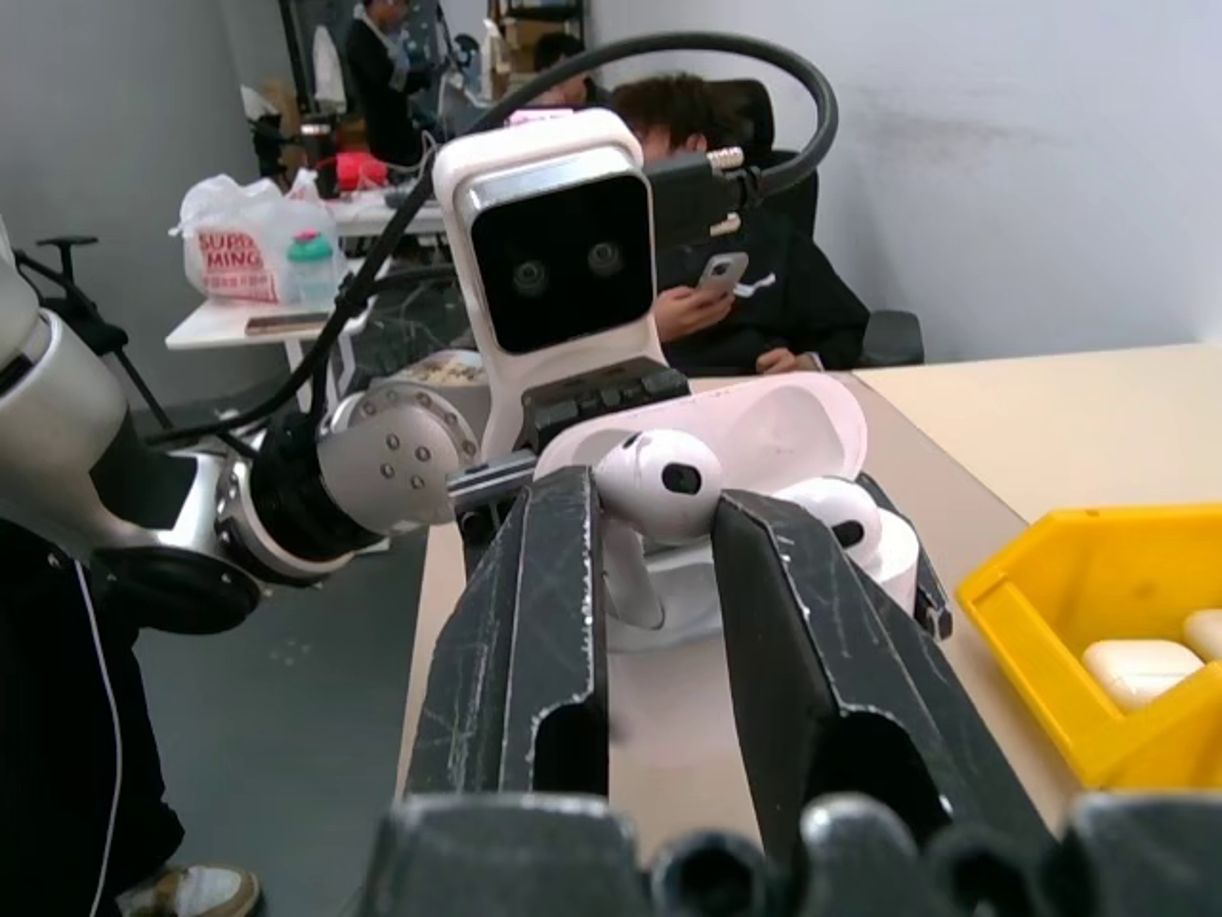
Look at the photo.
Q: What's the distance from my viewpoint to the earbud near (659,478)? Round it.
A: 10 centimeters
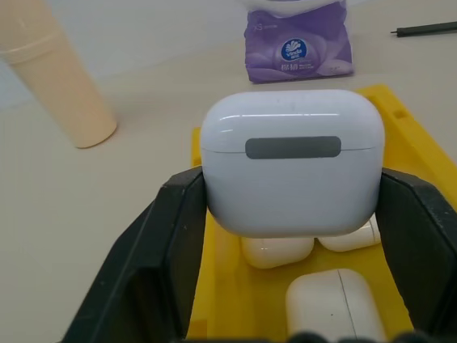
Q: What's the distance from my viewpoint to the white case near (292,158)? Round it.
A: 8 centimeters
